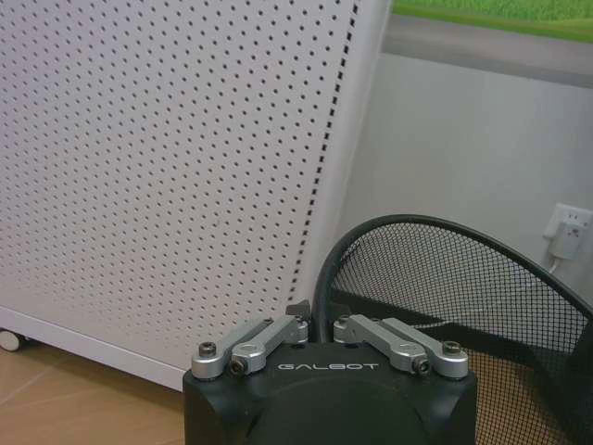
In the real scene, point 360,171 and the wall socket @ 574,214 are separated by 51.5 cm, point to point.
In the real scene, point 98,424 and point 207,221 are separated by 37.4 cm, point to point.
In the real scene, point 561,360 and point 421,52 are separated by 80.3 cm, point to point.
In the real scene, point 320,24 and point 498,44 are separated by 62.3 cm, point to point.
The z-distance from the camera to the wall socket @ 574,214 is 85.9 cm.
